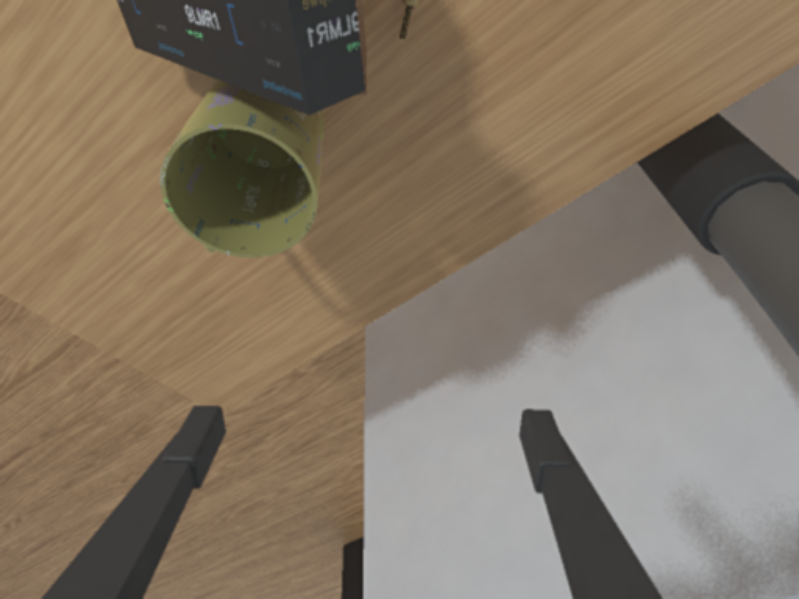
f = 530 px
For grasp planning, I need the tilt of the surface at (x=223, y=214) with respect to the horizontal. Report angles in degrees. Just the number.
89
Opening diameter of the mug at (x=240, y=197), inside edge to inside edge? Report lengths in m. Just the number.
0.09
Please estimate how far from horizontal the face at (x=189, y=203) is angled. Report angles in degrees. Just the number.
89
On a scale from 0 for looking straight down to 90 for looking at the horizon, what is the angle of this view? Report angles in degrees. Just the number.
42
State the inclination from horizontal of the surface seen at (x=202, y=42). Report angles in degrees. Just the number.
47
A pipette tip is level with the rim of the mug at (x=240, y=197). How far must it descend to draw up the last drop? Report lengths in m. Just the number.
0.12
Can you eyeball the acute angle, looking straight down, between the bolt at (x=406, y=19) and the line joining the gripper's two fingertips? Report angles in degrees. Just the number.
77
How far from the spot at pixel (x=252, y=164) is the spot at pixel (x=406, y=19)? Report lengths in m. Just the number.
0.17
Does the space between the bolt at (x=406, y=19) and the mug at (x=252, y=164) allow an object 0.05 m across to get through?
yep
